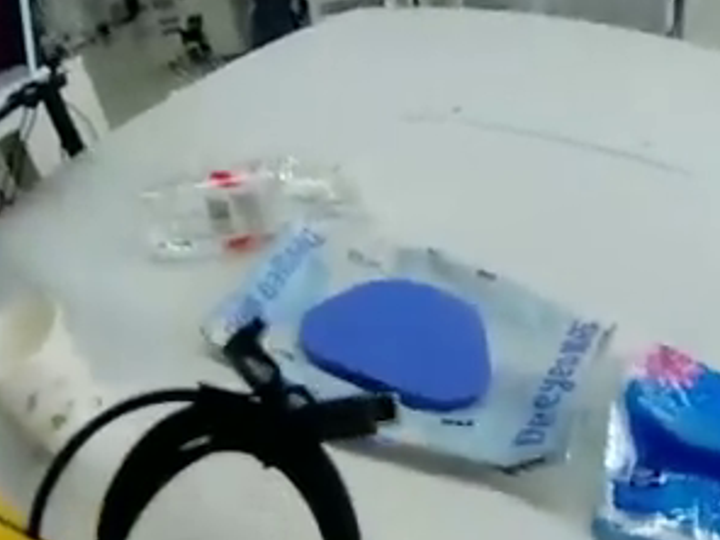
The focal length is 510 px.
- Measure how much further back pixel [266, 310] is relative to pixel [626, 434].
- About 11.4 cm.
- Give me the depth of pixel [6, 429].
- About 27.6 cm.
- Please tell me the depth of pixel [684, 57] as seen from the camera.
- About 67.5 cm.
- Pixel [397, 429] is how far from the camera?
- About 23.0 cm.
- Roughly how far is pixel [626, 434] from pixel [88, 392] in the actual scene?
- About 27.3 cm.
